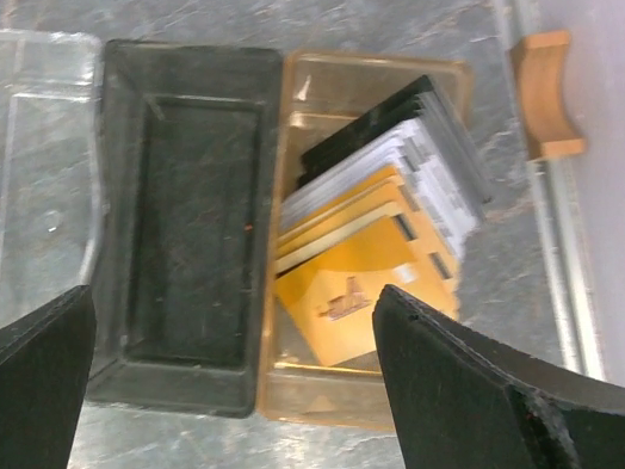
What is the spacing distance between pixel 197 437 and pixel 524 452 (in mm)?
236

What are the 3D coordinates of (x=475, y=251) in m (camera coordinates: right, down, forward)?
(0.088, 0.009, 0.300)

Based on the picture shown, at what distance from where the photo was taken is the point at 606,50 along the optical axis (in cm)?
30.8

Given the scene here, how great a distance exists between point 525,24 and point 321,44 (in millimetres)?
144

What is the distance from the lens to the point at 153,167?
279mm

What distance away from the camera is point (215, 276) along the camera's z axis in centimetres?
28.1

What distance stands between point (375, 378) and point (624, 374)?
162 millimetres

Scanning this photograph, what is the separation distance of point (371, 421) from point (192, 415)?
107 millimetres

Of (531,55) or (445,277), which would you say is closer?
(445,277)

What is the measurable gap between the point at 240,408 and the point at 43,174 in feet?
0.557

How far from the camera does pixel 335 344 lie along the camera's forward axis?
0.890 ft

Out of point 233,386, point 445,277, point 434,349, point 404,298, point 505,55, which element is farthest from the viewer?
point 505,55

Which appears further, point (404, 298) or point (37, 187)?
point (37, 187)

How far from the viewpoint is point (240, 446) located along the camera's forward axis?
0.280 m

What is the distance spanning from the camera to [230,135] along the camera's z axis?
0.284 meters

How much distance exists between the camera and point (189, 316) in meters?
0.278

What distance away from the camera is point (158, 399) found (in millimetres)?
235

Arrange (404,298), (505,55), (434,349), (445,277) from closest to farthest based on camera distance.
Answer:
(434,349)
(404,298)
(445,277)
(505,55)

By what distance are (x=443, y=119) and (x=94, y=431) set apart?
23.9 cm

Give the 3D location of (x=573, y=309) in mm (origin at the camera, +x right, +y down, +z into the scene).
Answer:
(166, 49, 358)

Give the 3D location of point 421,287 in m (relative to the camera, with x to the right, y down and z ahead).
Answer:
(0.046, 0.023, 0.232)

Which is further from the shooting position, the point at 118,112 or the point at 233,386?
the point at 118,112

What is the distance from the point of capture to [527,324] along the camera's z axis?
0.990ft
